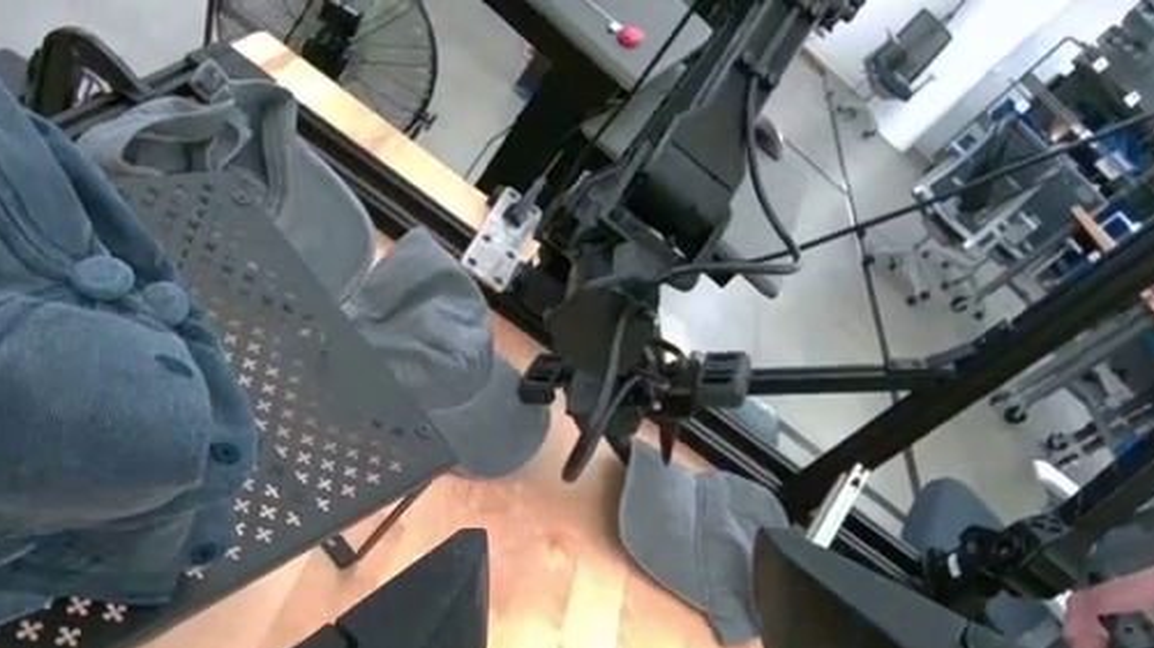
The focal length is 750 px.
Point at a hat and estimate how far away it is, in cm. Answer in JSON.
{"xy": [416, 310], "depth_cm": 59.0}
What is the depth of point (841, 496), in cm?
77.8
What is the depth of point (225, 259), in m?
0.392
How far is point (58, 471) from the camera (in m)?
0.169
